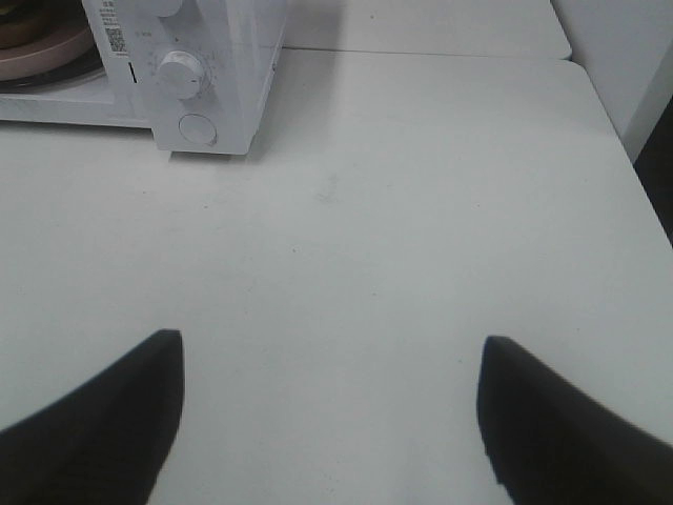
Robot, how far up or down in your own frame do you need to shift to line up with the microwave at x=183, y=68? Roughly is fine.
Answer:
Up: 4 cm.
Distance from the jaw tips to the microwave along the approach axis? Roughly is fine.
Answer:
36 cm.
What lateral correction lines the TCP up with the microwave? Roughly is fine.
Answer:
Left: 12 cm.
